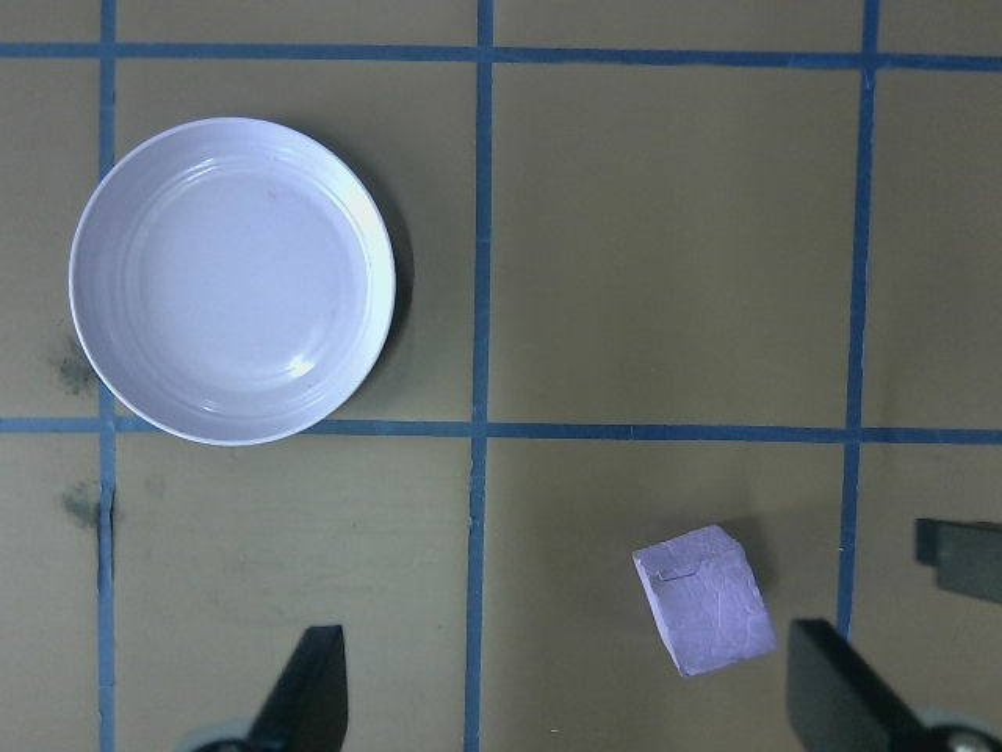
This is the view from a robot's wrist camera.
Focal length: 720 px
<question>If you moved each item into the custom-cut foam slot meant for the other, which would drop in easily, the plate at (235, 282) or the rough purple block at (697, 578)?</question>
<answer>the rough purple block</answer>
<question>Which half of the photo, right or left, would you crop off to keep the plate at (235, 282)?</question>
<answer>right</answer>
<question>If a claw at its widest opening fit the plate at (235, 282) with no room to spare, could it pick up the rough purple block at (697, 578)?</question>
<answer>yes</answer>
